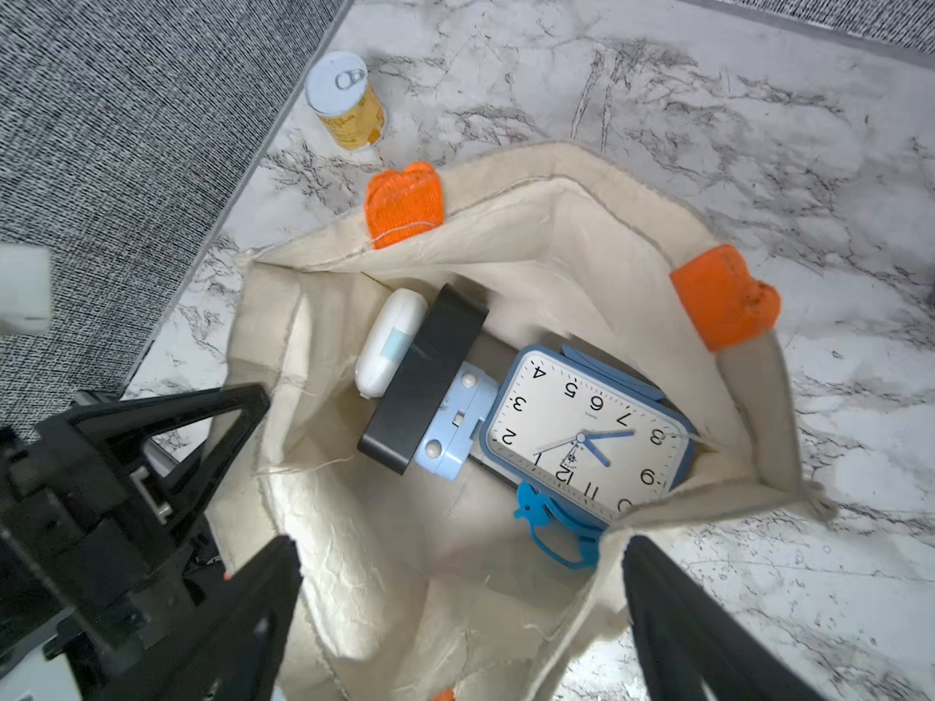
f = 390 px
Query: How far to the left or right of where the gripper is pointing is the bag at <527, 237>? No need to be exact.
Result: Right: 33 mm.
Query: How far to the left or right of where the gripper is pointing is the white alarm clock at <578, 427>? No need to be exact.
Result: Right: 84 mm.
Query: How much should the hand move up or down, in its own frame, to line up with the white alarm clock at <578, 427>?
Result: Down: 99 mm.
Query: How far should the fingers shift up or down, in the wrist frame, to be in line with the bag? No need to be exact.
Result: Up: 38 mm.
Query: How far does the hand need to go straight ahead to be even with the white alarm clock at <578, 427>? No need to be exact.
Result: 176 mm.
